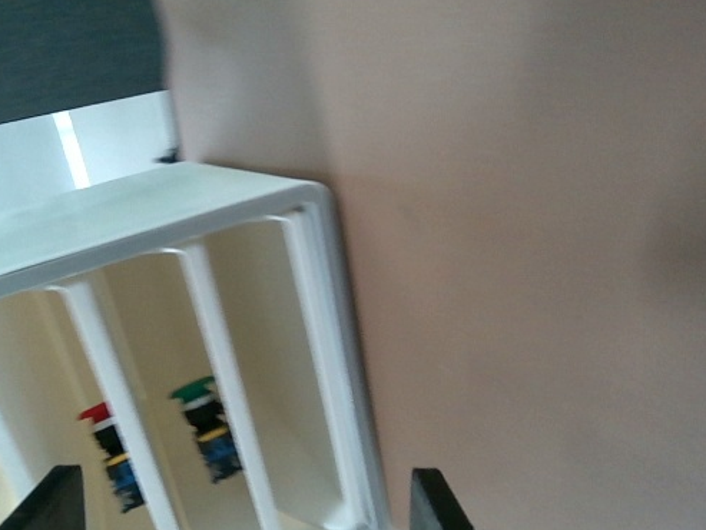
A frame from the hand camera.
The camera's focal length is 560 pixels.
**Horizontally speaking, is the green-capped button at <208, 424> right of the tool tip?**
No

**Measured only along the gripper's pointing direction, how far away from the fingertips is the green-capped button at <208, 424>? A rough figure will do. Spell it out.**
Two hundred fifty-nine millimetres

